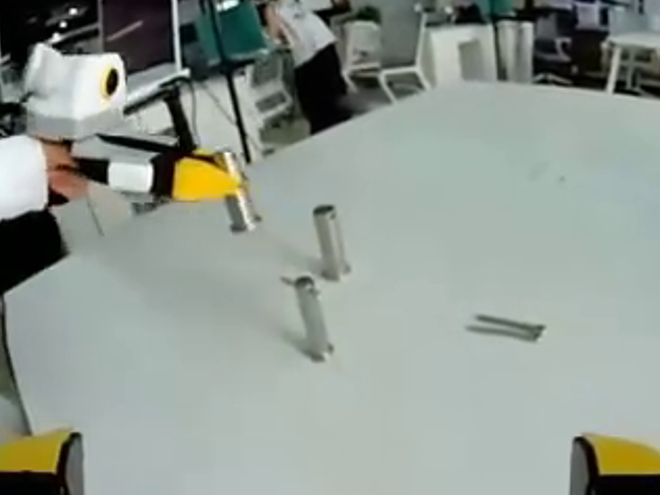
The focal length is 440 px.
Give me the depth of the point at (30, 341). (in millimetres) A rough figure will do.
378
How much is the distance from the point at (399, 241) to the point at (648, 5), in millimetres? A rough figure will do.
5173
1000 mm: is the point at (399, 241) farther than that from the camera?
No.
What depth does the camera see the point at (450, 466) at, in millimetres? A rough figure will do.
211
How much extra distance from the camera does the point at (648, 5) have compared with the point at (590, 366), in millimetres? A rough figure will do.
3075
